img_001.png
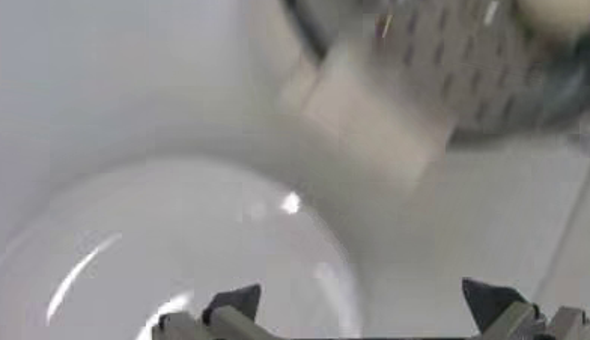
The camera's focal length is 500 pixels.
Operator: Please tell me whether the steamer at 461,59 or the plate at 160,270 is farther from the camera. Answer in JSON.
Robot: {"value": "plate"}
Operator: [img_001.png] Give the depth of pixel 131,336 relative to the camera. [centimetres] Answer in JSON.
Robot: {"value_cm": 42.5}
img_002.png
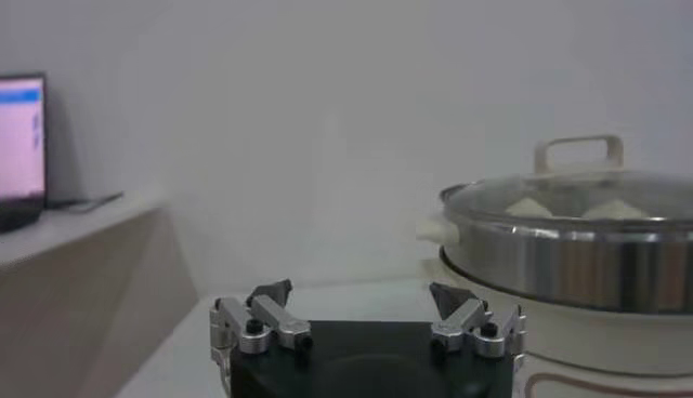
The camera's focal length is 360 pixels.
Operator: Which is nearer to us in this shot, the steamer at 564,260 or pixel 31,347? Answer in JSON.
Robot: {"value": "steamer at 564,260"}
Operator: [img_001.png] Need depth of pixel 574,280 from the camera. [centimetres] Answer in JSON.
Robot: {"value_cm": 52.7}
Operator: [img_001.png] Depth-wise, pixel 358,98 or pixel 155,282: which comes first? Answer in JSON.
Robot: {"value": "pixel 358,98"}
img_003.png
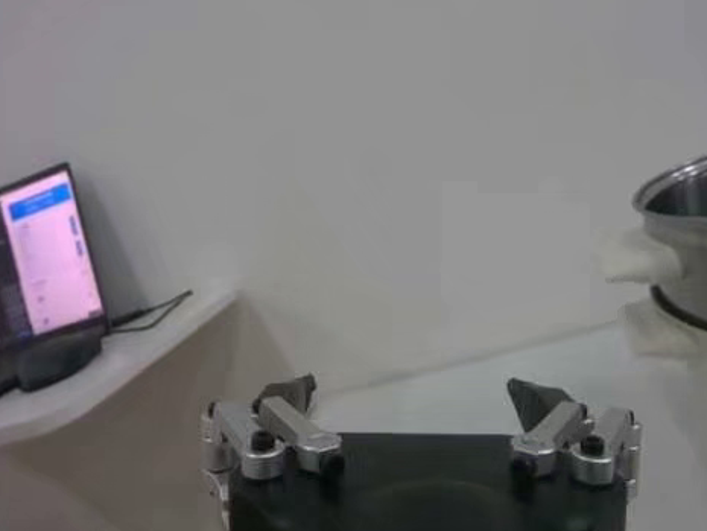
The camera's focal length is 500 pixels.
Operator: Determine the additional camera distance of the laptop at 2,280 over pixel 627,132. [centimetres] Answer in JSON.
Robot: {"value_cm": 21.4}
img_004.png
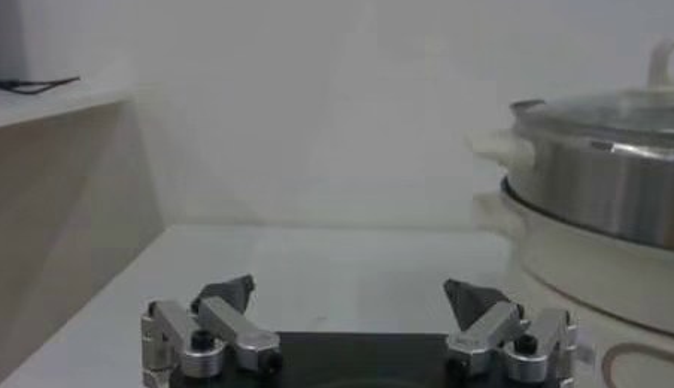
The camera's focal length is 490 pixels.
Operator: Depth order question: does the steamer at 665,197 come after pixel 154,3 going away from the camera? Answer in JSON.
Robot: {"value": false}
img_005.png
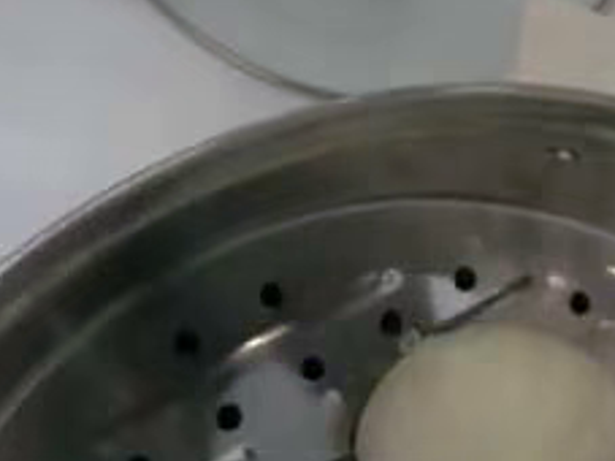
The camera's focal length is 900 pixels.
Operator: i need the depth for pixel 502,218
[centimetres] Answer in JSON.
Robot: {"value_cm": 24.4}
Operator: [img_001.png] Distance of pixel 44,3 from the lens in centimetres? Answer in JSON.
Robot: {"value_cm": 41.8}
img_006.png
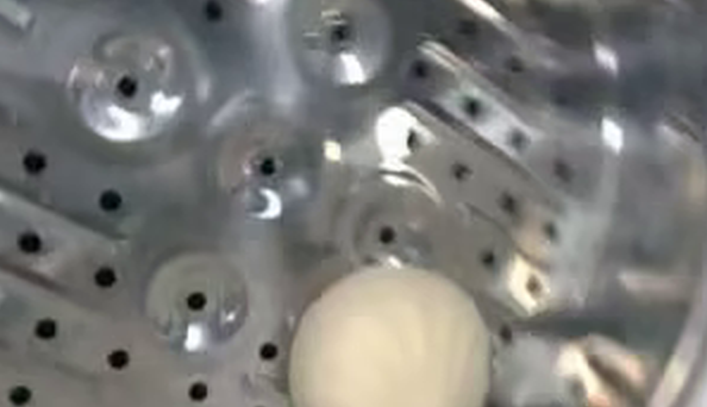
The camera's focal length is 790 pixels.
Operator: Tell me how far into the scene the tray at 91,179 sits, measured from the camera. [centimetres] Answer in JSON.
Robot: {"value_cm": 25.3}
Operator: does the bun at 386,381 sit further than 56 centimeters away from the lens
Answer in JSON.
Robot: {"value": false}
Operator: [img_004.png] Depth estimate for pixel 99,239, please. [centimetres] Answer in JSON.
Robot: {"value_cm": 79.7}
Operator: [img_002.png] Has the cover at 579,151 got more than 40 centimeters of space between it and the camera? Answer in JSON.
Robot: {"value": true}
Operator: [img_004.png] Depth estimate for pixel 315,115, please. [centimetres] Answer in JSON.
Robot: {"value_cm": 72.4}
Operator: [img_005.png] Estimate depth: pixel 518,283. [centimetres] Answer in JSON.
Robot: {"value_cm": 25.4}
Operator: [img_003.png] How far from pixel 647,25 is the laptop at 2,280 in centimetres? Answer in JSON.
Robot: {"value_cm": 96.6}
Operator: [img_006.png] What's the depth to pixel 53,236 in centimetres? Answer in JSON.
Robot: {"value_cm": 25.2}
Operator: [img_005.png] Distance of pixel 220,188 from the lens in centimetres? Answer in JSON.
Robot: {"value_cm": 22.4}
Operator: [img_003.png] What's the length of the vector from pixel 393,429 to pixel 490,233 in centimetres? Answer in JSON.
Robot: {"value_cm": 28.4}
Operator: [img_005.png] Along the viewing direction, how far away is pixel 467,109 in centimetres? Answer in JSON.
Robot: {"value_cm": 21.8}
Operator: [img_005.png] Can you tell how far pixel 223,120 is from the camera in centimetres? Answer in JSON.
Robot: {"value_cm": 41.6}
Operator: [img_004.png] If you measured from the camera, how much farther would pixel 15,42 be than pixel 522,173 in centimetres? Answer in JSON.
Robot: {"value_cm": 31.8}
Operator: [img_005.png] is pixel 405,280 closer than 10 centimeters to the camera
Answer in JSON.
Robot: {"value": false}
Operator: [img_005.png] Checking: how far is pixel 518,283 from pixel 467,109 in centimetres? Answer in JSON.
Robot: {"value_cm": 6.2}
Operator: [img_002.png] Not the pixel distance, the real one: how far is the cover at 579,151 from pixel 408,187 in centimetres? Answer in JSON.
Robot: {"value_cm": 33.8}
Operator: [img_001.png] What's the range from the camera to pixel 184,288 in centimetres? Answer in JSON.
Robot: {"value_cm": 43.5}
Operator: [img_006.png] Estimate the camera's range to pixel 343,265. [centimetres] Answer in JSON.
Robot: {"value_cm": 28.4}
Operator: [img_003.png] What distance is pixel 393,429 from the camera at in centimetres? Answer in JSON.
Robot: {"value_cm": 61.1}
